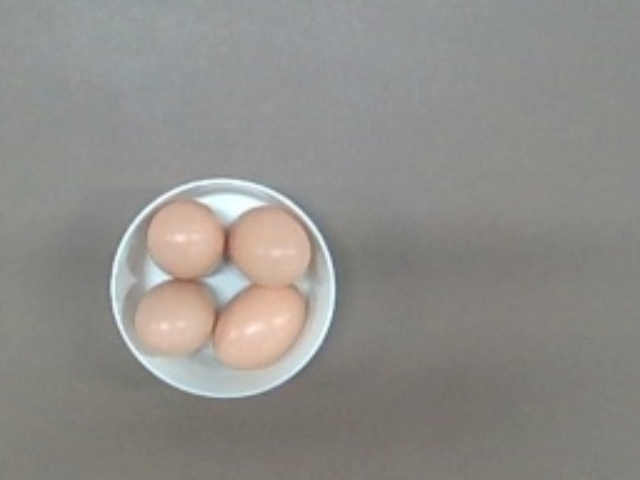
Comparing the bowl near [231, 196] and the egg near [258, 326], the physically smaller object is the egg.
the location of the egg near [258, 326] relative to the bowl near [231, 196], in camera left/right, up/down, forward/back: 2 cm to the right, 7 cm down and 4 cm back
